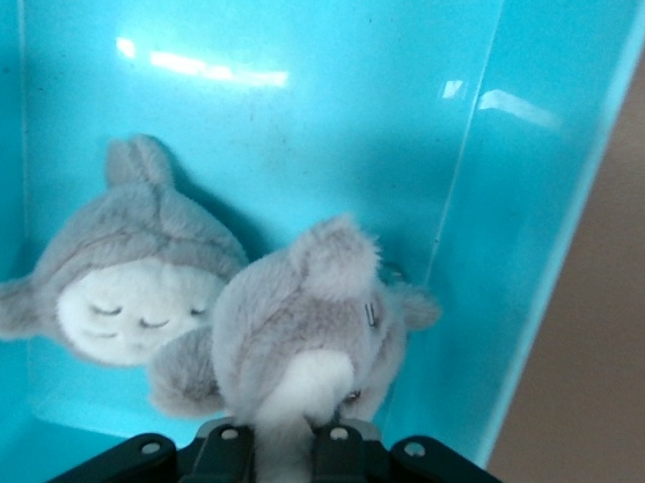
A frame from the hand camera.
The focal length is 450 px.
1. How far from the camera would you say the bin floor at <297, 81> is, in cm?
Maybe 21.7 cm.
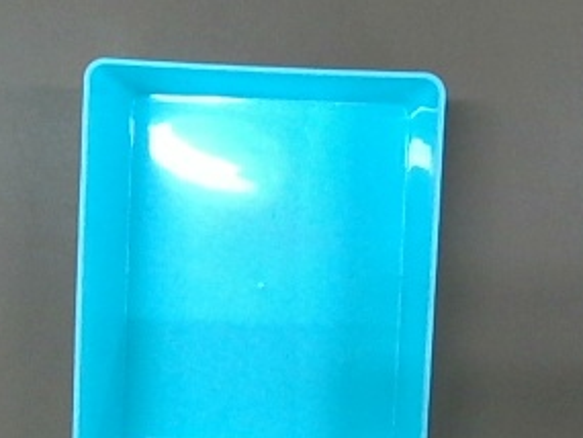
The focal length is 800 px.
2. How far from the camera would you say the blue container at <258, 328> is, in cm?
Maybe 63.9 cm.
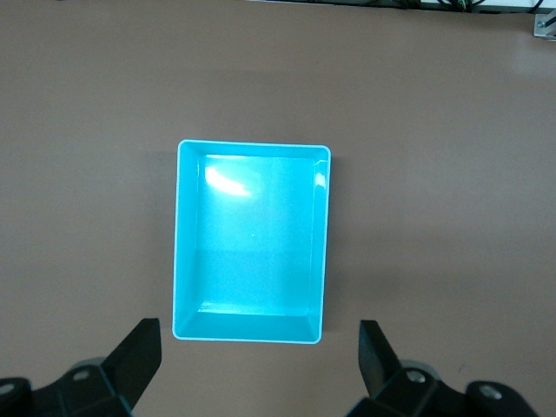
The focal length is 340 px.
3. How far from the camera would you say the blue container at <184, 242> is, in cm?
Maybe 57.1 cm.
